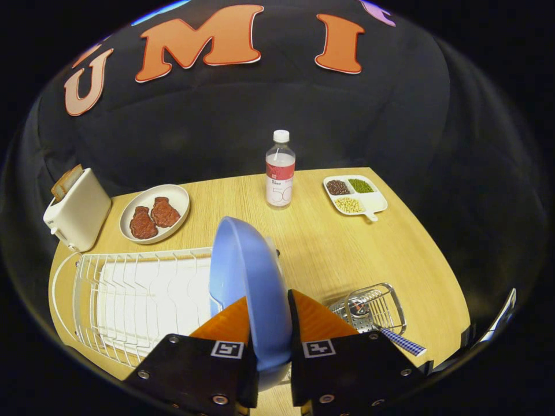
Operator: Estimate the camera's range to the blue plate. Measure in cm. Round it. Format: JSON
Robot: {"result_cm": 10}
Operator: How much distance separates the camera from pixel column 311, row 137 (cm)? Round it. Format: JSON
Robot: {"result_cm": 55}
